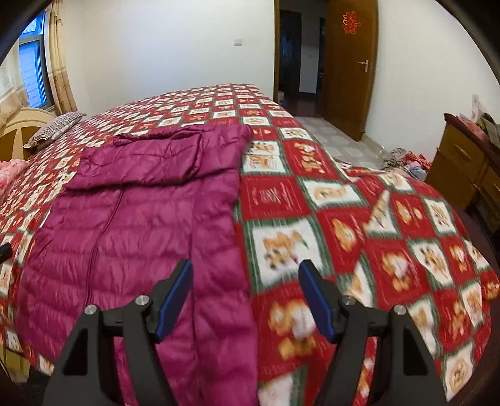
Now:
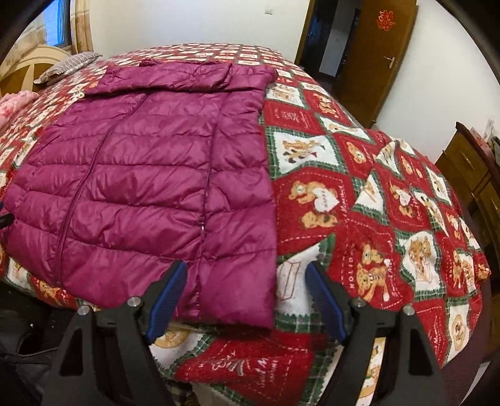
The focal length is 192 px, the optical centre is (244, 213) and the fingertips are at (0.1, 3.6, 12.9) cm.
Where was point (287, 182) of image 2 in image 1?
[267, 301]
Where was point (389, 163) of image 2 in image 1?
[383, 224]
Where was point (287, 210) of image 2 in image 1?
[267, 340]
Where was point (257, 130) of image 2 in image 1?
[231, 241]
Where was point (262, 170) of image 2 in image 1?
[241, 295]
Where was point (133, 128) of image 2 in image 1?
[114, 247]
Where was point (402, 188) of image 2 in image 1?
[397, 254]
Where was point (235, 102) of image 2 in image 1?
[208, 198]
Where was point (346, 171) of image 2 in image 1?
[330, 272]
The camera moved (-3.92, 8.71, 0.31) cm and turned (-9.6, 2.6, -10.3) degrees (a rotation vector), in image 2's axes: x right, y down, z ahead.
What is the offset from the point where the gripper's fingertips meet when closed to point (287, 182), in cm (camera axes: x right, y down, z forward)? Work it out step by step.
Same point in image 1: (267, 301)
Lens distortion: too large to triangulate
Depth ≈ 18.0 cm
Right of the camera = (x - centre x) × depth / focal length = (287 - 244) × 18.0 / 192 = 4.0 cm
Down from the camera = (y - centre y) × depth / focal length = (182 - 213) × 18.0 / 192 = -2.9 cm
From the fingertips = (right, down, depth) - fingertips = (4.0, -2.9, 18.0) - (0.1, 3.6, 12.9) = (3.9, -6.5, 5.1) cm
Would closing now pinch that exact spot? no
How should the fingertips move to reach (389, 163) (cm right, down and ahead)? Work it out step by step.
Same point in image 1: (383, 224)
Lens distortion: too large to triangulate
Depth ≈ 21.9 cm
Right of the camera ≈ 21.7 cm
Down from the camera ≈ -7.4 cm
From the fingertips = (right, down, depth) - fingertips = (21.7, -7.4, 21.9) - (0.1, 3.6, 12.9) = (21.6, -11.0, 9.0) cm
Would closing now pinch that exact spot? no
